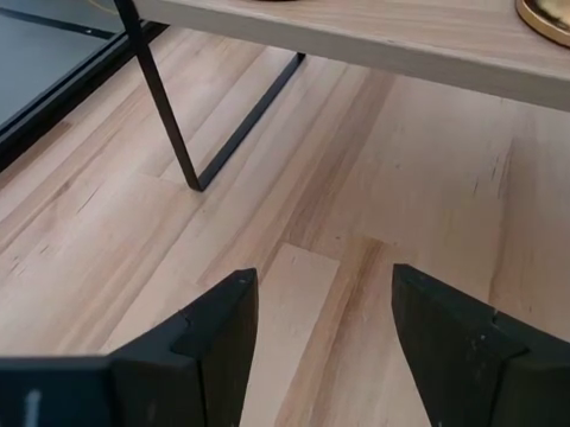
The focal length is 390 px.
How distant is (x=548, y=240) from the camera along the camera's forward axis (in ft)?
0.835

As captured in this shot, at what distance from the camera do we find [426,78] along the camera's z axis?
0.147 meters

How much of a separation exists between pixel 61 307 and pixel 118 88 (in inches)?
9.11

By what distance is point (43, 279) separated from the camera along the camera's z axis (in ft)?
0.854

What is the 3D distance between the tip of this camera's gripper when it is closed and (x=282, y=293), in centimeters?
13.9

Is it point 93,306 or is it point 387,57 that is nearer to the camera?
point 387,57

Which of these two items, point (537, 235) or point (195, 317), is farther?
point (537, 235)

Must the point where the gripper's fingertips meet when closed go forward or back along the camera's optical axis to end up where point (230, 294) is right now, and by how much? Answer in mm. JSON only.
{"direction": "back", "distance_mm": 25}

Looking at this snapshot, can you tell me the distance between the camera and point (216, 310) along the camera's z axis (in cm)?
7.6

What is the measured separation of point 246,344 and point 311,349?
14.4 cm

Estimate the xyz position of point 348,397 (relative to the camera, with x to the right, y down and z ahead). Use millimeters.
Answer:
(34, 100, 205)

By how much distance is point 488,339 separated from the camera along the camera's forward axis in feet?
0.208

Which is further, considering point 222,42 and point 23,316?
point 222,42

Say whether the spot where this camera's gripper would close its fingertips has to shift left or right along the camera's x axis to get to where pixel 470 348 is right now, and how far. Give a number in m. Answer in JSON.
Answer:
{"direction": "right", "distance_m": 0.021}

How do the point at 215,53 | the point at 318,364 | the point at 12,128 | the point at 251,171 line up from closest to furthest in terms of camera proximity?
the point at 318,364, the point at 251,171, the point at 12,128, the point at 215,53

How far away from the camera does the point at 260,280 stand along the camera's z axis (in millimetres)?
251

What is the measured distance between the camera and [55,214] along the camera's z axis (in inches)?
11.57

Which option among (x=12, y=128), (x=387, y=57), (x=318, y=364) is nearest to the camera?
(x=387, y=57)

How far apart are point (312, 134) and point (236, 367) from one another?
26.9 centimetres

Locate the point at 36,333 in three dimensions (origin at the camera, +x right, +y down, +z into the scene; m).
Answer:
(-0.153, 0.074, 0.237)

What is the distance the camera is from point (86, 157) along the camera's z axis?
1.078ft

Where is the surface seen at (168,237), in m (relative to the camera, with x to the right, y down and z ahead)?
(-0.083, 0.017, 0.275)

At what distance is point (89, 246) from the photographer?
27.4cm

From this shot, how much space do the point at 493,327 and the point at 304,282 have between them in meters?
0.183

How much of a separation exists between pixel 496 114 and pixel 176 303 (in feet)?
0.998

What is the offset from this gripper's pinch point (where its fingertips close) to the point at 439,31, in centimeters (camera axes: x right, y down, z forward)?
(4.7, -9.1, 3.8)

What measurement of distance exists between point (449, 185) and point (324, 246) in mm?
109
